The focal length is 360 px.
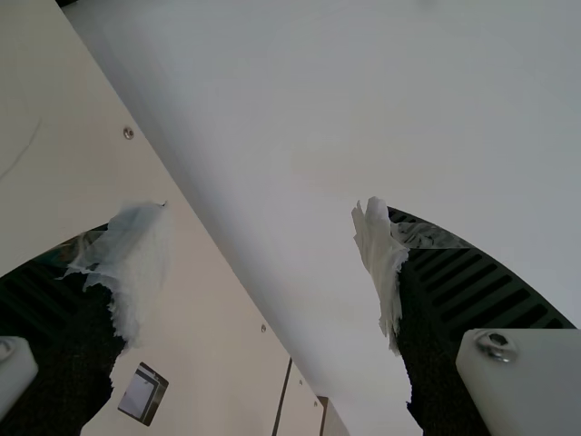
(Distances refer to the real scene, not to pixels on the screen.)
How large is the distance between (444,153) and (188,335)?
0.409 metres

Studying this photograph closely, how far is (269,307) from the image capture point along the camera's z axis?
732 mm

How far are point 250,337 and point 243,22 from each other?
504mm

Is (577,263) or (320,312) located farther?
(320,312)

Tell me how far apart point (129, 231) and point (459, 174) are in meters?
0.424

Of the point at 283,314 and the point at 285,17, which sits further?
the point at 283,314

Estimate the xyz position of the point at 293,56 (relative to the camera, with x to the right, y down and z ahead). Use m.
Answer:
(0.003, -0.168, 0.382)

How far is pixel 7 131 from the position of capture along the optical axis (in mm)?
292

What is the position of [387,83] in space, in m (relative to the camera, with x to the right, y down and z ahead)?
(0.104, -0.139, 0.380)

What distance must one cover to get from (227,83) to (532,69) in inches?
12.62

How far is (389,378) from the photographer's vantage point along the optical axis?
2.665ft

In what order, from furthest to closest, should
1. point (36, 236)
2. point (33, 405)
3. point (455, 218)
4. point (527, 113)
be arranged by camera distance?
point (455, 218), point (527, 113), point (36, 236), point (33, 405)

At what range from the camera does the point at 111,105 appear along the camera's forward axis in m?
0.390

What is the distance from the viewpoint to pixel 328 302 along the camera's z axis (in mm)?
672

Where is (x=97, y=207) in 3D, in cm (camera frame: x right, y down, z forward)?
(-20.2, -0.5, 36.8)

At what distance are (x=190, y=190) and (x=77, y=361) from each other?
1.616ft

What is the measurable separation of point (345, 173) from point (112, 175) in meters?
0.282

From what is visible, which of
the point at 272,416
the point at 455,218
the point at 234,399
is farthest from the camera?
the point at 272,416

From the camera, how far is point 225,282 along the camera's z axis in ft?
1.885

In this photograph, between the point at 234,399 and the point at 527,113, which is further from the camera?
the point at 234,399

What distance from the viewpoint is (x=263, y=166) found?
493mm

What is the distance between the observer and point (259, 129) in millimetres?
454

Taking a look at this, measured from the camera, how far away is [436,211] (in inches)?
18.98
